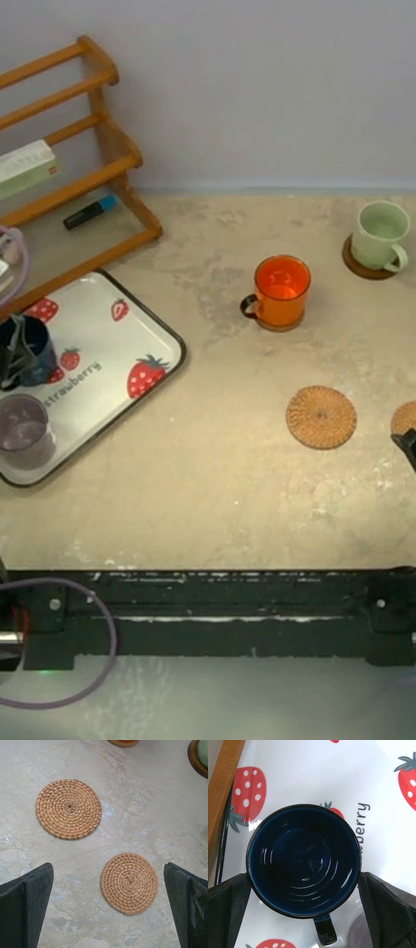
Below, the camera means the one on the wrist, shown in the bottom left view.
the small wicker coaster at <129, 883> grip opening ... 0.099 metres
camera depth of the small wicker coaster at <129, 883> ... 0.308 metres
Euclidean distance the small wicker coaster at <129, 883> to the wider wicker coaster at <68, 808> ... 0.157 metres
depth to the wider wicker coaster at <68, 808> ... 0.310 metres
